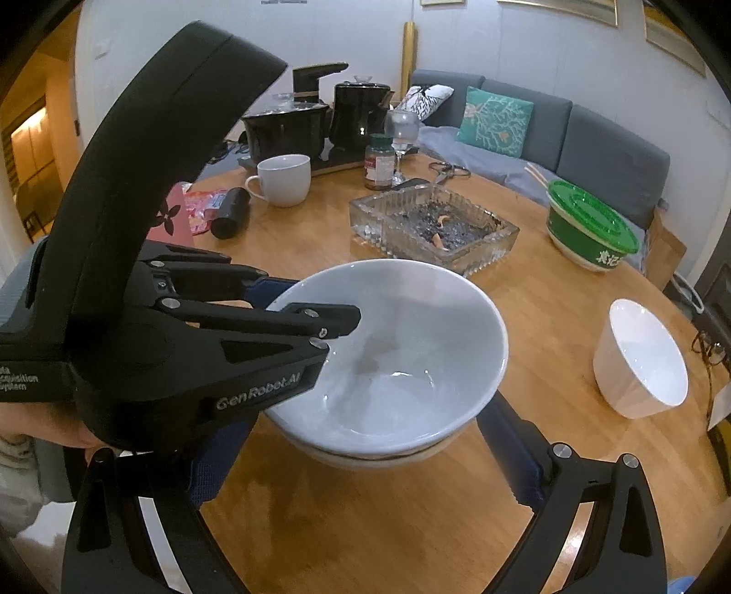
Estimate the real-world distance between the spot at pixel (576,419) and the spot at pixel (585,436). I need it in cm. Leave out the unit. 1.8
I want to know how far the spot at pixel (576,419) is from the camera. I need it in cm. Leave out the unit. 16.8
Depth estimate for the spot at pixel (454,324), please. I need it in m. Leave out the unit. 0.147
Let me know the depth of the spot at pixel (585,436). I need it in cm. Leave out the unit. 15.6
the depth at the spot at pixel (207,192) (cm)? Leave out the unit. 43.1
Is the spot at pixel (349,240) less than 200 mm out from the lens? no
